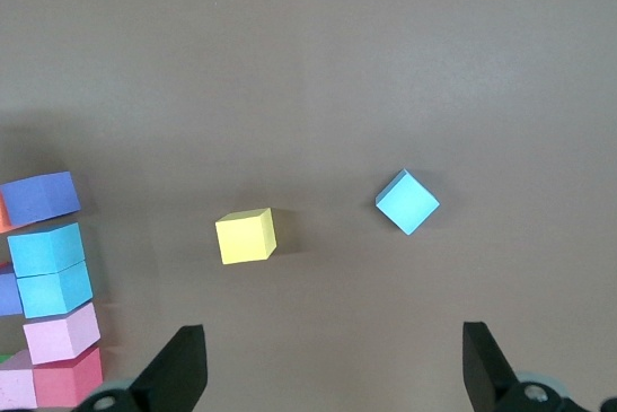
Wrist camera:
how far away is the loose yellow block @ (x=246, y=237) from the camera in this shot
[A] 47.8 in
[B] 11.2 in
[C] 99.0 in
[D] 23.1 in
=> [D]
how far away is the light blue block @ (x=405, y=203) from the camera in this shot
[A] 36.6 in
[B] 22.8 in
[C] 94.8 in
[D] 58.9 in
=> [B]
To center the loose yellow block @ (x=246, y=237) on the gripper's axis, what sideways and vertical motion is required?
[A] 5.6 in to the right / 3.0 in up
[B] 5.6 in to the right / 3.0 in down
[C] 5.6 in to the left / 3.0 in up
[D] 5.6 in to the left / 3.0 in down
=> [D]
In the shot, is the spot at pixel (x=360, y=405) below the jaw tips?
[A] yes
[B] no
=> [A]
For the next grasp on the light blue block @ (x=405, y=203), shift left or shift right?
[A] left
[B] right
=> [B]
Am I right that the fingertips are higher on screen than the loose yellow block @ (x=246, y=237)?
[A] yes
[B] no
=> [B]
